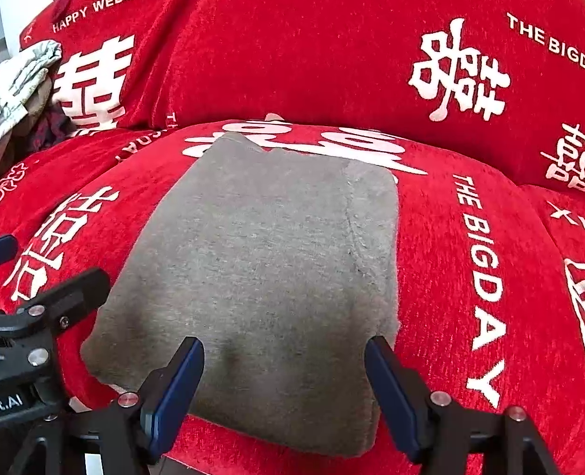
**Question:** Which sits further from the lens, the spot at (292, 248) or the spot at (430, 240)?
**Answer:** the spot at (430, 240)

**Question:** Is the spot at (193, 300) more distant from the camera than 31cm?
**Answer:** no

**Question:** Please verify whether the lens is less than 110cm from the spot at (273, 70).
**Answer:** yes

**Question:** How far away from the viewer does the spot at (448, 214) sit? Give it in cm.
**Answer:** 29.1cm

**Question:** How far away from the viewer does the spot at (153, 285) sit? Give it in cm.
**Answer:** 16.5cm

**Question:** Report the depth value at the spot at (430, 309). Give it in cm.
**Answer:** 20.2cm

